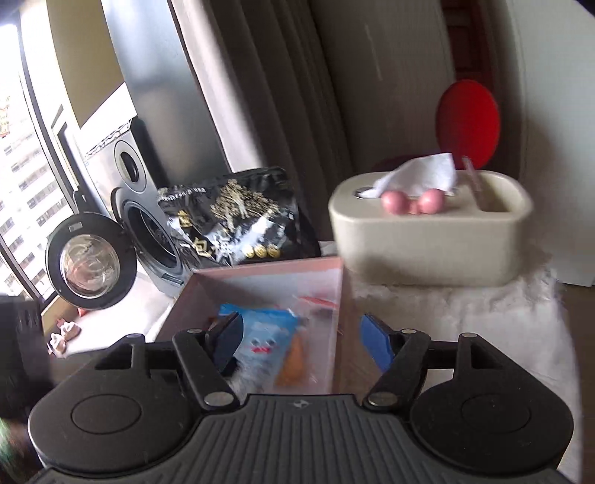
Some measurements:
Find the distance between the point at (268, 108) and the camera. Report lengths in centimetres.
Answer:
40.0 cm
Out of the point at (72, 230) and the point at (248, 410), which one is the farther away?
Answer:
the point at (72, 230)
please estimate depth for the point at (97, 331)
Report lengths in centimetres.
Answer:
126.4 cm
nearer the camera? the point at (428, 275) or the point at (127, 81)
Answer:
the point at (428, 275)
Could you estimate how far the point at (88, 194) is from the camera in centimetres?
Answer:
131.6 cm
